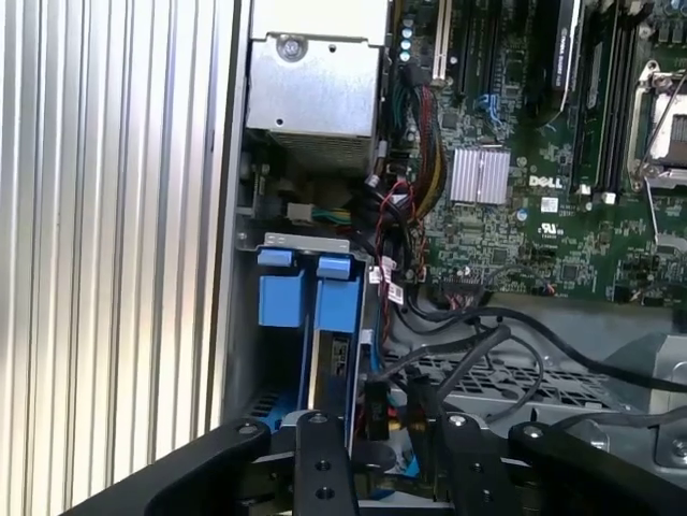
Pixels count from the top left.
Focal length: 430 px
What's nearer the camera in this picture, pixel (129, 371) or pixel (642, 398)? Tell me briefly. pixel (642, 398)
Let me know the depth of the disk located at (335, 360). Tell me briefly. The camera is 227 millimetres from the disk located at (335, 360).
Let me check the distance from pixel (588, 199) to the disk located at (335, 360). Tell me briefly. The distance is about 255 millimetres.
